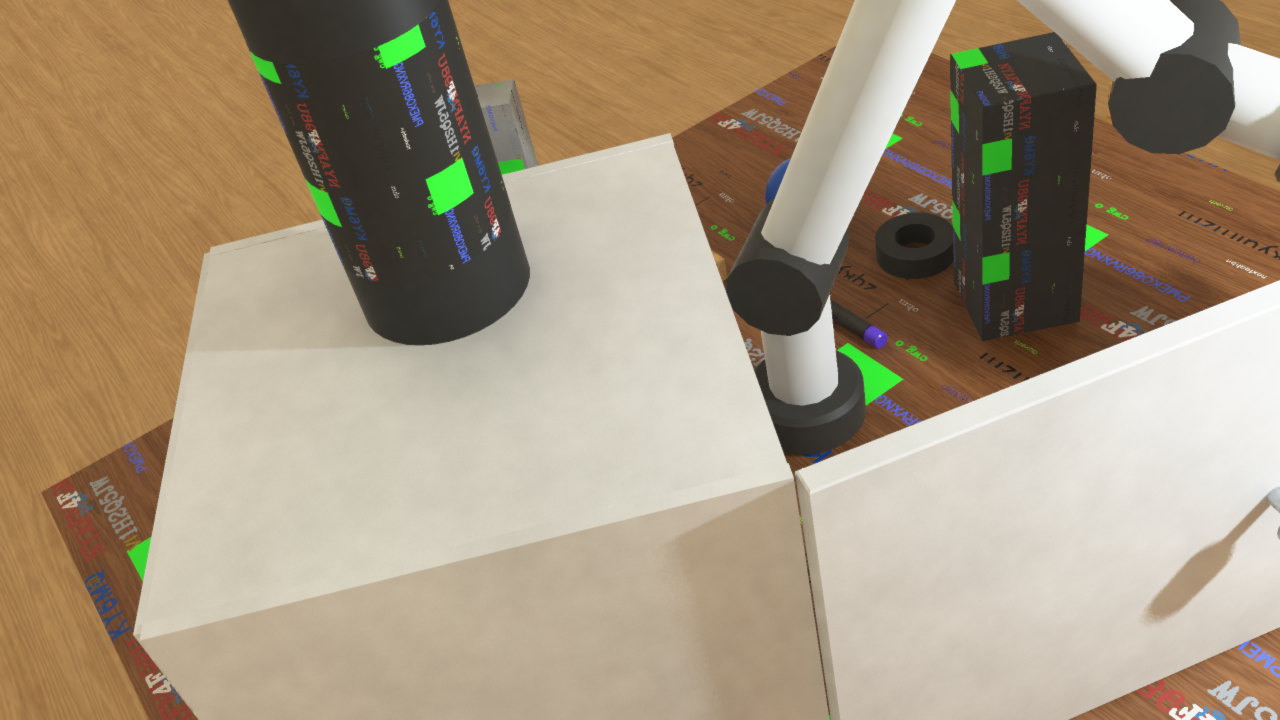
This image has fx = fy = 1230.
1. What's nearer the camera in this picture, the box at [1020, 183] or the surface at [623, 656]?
surface at [623, 656]
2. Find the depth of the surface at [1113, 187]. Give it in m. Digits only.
1.017
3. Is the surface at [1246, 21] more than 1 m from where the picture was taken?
yes
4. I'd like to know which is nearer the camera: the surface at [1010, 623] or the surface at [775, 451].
surface at [775, 451]
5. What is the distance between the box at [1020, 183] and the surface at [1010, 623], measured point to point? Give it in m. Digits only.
0.340
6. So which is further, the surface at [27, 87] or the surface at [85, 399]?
surface at [27, 87]
